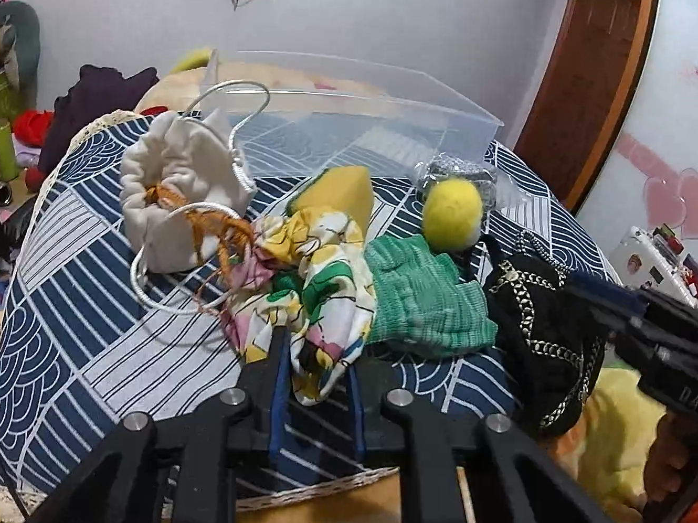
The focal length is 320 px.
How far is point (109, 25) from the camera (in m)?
0.956
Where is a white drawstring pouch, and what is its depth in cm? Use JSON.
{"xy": [184, 156], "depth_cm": 15.0}
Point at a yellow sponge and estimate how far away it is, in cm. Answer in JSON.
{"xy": [345, 189], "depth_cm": 17.5}
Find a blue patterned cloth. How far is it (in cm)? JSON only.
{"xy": [82, 356], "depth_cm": 11.9}
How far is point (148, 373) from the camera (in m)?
0.123
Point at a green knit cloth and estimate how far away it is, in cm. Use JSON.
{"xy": [429, 314], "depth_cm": 14.5}
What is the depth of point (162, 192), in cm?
14.6
